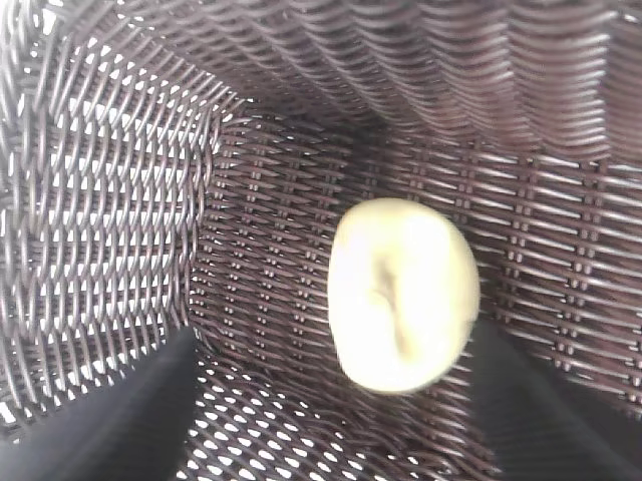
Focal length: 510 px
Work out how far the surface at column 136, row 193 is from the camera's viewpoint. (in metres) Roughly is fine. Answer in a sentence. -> In camera coordinates, the surface at column 136, row 193 has a depth of 0.23 m.
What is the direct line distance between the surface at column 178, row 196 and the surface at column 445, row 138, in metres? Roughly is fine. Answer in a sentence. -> distance from the surface at column 178, row 196 to the surface at column 445, row 138 is roughly 0.13 m
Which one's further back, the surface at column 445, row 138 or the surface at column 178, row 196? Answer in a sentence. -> When the surface at column 445, row 138 and the surface at column 178, row 196 are compared by camera distance, the farther is the surface at column 178, row 196.
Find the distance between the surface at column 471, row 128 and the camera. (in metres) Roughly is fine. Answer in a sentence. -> The depth of the surface at column 471, row 128 is 0.19 m.
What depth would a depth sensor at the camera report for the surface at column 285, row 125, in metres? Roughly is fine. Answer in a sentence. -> The depth of the surface at column 285, row 125 is 0.25 m.
